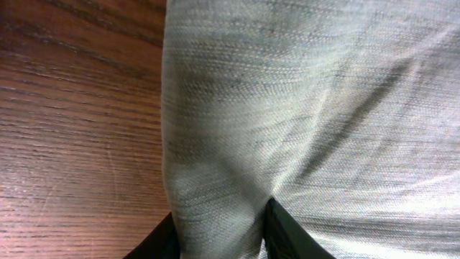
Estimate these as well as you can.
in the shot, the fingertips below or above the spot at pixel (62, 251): Above.
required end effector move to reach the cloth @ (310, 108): 3.1 cm to the right, 4.0 cm up, 1.3 cm forward.
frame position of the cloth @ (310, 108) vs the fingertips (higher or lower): Higher.
